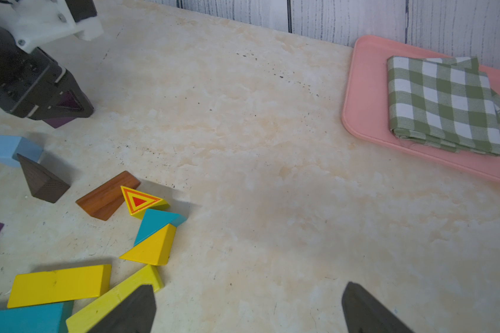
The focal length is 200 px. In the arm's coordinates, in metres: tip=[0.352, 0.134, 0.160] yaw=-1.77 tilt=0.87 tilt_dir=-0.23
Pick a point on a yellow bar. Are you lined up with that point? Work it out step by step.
Yellow bar: pixel (62, 285)
Where the gripper would land if lowered vertically: (247, 276)
Offset right in the image ≈ -0.196 m
Offset up in the image ≈ -0.009 m
Image right, in the arm's axes = (cos(yaw), sin(yaw)) = (cos(-1.77), sin(-1.77)) = (-0.198, -0.980)
Image up, in the arm's axes = (-sin(yaw), cos(yaw)) = (0.980, -0.198)
Move = offset right × image right + offset up × image up = -0.196 × (-0.198, -0.980) + (-0.009) × (0.980, -0.198) = (0.030, 0.194) m
Goal = tip + move = (0.352, 0.134) + (0.030, 0.194) = (0.382, 0.328) m
Distance to move = √(0.030² + 0.194²) = 0.196 m
Lined up (within 0.02 m)? 0.196 ≥ 0.02, so no
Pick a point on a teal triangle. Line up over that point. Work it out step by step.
Teal triangle: pixel (157, 219)
Where the gripper would land if lowered vertically: (247, 276)
Offset right in the image ≈ -0.103 m
Offset up in the image ≈ 0.054 m
Image right, in the arm's axes = (cos(yaw), sin(yaw)) = (cos(-1.77), sin(-1.77)) = (-0.198, -0.980)
Image up, in the arm's axes = (-sin(yaw), cos(yaw)) = (0.980, -0.198)
Move = offset right × image right + offset up × image up = -0.103 × (-0.198, -0.980) + 0.054 × (0.980, -0.198) = (0.073, 0.090) m
Goal = tip + move = (0.352, 0.134) + (0.073, 0.090) = (0.425, 0.224) m
Distance to move = √(0.073² + 0.090²) = 0.116 m
Lined up before moving (within 0.02 m)? 0.116 ≥ 0.02, so no
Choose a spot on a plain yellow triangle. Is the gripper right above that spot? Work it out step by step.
Plain yellow triangle: pixel (151, 252)
Where the gripper would land if lowered vertically: (247, 276)
Offset right in the image ≈ -0.103 m
Offset up in the image ≈ 0.022 m
Image right, in the arm's axes = (cos(yaw), sin(yaw)) = (cos(-1.77), sin(-1.77)) = (-0.198, -0.980)
Image up, in the arm's axes = (-sin(yaw), cos(yaw)) = (0.980, -0.198)
Move = offset right × image right + offset up × image up = -0.103 × (-0.198, -0.980) + 0.022 × (0.980, -0.198) = (0.042, 0.097) m
Goal = tip + move = (0.352, 0.134) + (0.042, 0.097) = (0.394, 0.231) m
Distance to move = √(0.042² + 0.097²) = 0.106 m
Lined up (within 0.02 m)? 0.106 ≥ 0.02, so no
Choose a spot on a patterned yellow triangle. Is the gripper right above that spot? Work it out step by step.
Patterned yellow triangle: pixel (139, 200)
Where the gripper would land if lowered vertically: (247, 276)
Offset right in the image ≈ -0.127 m
Offset up in the image ≈ 0.073 m
Image right, in the arm's axes = (cos(yaw), sin(yaw)) = (cos(-1.77), sin(-1.77)) = (-0.198, -0.980)
Image up, in the arm's axes = (-sin(yaw), cos(yaw)) = (0.980, -0.198)
Move = offset right × image right + offset up × image up = -0.127 × (-0.198, -0.980) + 0.073 × (0.980, -0.198) = (0.097, 0.110) m
Goal = tip + move = (0.352, 0.134) + (0.097, 0.110) = (0.449, 0.244) m
Distance to move = √(0.097² + 0.110²) = 0.147 m
Lined up (within 0.02 m)? 0.147 ≥ 0.02, so no
